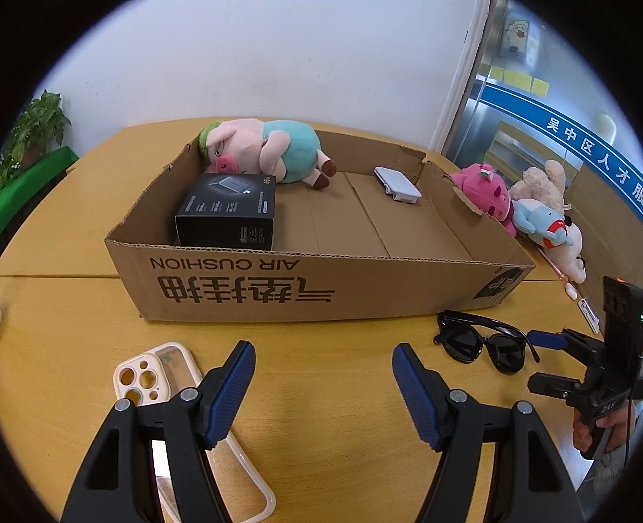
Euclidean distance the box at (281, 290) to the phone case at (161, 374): 11.3cm.
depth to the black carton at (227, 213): 21.8cm.
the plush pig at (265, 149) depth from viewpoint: 29.0cm.
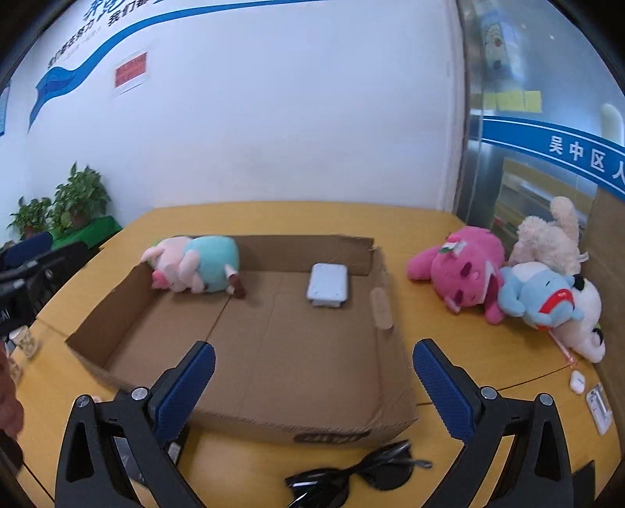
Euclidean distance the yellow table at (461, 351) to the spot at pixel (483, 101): 91.3cm.
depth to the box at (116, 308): 30.3cm.
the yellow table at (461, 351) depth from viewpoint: 31.2cm.
